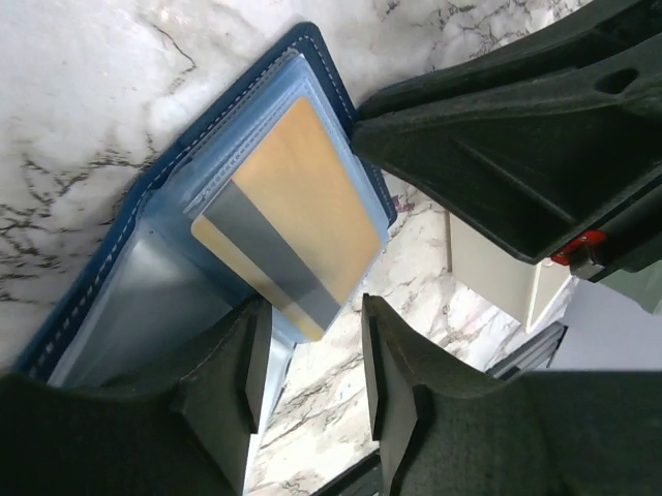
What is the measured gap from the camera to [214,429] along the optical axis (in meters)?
0.09

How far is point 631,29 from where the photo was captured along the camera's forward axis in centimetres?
11.9

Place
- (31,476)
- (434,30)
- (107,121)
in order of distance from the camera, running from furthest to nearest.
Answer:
(434,30) > (107,121) > (31,476)

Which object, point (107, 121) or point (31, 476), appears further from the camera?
point (107, 121)

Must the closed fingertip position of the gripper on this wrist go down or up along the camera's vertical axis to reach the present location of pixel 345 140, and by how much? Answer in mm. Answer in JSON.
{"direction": "up", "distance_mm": 60}

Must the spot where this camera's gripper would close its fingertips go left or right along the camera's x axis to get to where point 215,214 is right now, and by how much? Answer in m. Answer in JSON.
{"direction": "left", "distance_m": 0.026}

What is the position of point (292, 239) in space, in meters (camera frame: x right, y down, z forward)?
(-0.014, -0.005, 0.138)

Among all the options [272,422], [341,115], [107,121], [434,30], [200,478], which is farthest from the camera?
[272,422]

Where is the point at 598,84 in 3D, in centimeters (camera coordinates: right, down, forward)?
(6.9, -4.4, 10.5)

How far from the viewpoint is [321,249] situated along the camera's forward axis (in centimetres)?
15.2

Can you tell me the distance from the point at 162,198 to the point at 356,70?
8.8 cm

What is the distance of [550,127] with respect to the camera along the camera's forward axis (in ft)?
0.39

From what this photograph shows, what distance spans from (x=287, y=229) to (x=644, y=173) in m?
0.10

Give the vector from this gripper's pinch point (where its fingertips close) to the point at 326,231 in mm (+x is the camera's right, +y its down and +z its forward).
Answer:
(4, -27, 2)

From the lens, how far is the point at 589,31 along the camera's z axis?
0.399ft

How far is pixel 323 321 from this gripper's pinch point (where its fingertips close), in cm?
1.8

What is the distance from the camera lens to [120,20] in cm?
9.4

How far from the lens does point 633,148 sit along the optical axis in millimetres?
113

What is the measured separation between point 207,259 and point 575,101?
0.366 ft

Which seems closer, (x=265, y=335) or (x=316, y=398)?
(x=265, y=335)

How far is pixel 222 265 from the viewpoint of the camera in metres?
0.12

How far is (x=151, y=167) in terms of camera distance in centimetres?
11.3

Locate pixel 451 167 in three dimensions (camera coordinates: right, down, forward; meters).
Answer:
(0.040, -0.029, 0.138)

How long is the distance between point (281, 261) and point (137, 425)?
0.285 ft

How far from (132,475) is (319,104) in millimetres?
111

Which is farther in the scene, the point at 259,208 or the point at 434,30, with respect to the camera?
the point at 434,30

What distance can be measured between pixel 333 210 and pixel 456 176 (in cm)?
4.5
